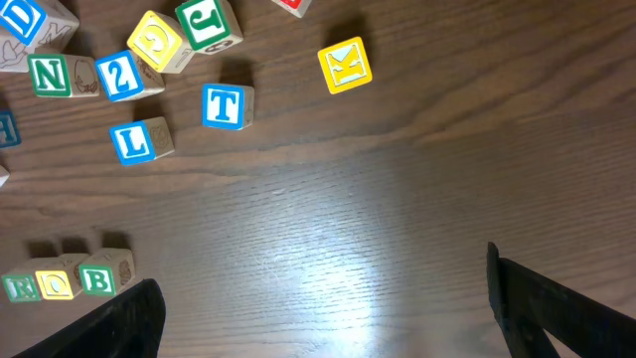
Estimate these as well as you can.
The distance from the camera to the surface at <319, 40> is 24.3 centimetres.
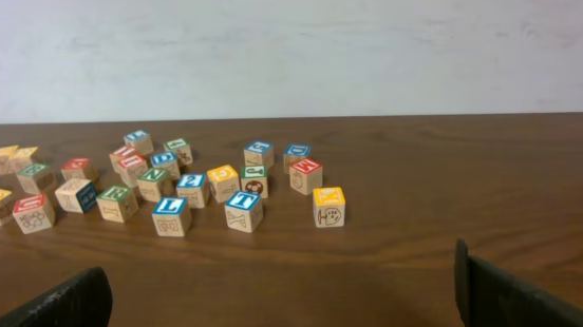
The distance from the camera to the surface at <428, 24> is 54.1 centimetres.
